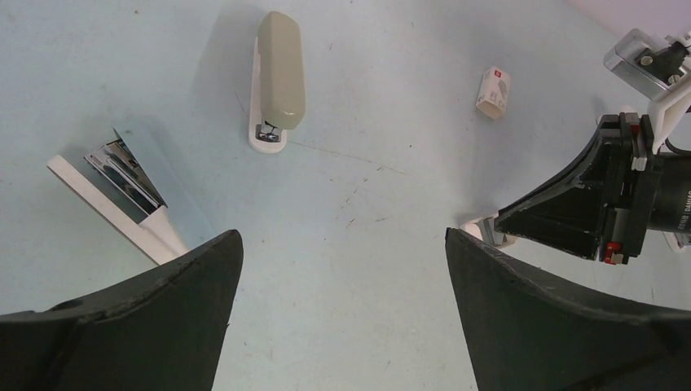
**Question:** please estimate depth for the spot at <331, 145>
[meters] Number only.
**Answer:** 0.309

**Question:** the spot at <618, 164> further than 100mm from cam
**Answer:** Yes.

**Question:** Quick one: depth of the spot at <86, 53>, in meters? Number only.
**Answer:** 0.246

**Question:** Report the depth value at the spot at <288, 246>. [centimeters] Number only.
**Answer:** 27.0

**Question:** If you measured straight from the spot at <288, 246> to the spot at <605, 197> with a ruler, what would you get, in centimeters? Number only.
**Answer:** 23.3

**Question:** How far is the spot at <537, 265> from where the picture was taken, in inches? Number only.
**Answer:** 14.8

